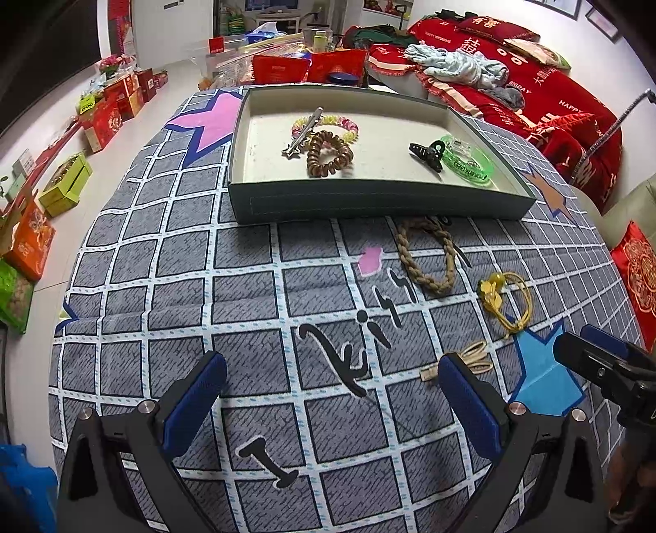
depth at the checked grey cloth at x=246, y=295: 5.5 inches
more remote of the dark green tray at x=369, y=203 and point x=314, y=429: the dark green tray at x=369, y=203
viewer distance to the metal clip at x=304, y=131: 8.0 inches
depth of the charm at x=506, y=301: 6.4 inches
